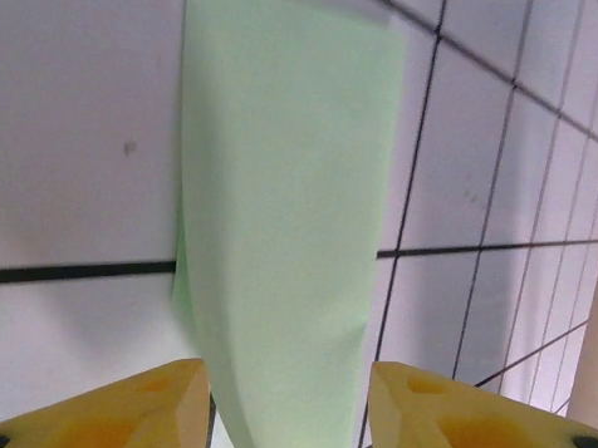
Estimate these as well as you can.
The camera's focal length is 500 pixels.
[INFO] the spot at <99, 156> range from camera: 116 millimetres
[INFO] farther from camera (the spot at <403, 165> vs the spot at <537, 254>): the spot at <537, 254>
[INFO] the spot at <591, 392> camera depth: 660 millimetres
[INFO] line length the spot at <403, 165> to the spot at <99, 156>: 140 millimetres
[INFO] the spot at <63, 72> observed depth: 105 millimetres
